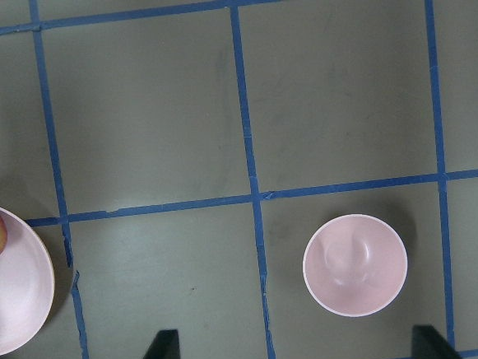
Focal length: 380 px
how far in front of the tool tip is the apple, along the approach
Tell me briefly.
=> 299 mm from the fingertips.
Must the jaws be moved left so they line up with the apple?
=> yes
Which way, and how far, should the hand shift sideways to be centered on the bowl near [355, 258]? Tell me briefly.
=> Roughly 101 mm right.
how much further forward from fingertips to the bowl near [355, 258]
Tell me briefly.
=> Roughly 325 mm.
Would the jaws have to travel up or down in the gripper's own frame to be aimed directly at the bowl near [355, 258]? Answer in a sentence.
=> Shift down.
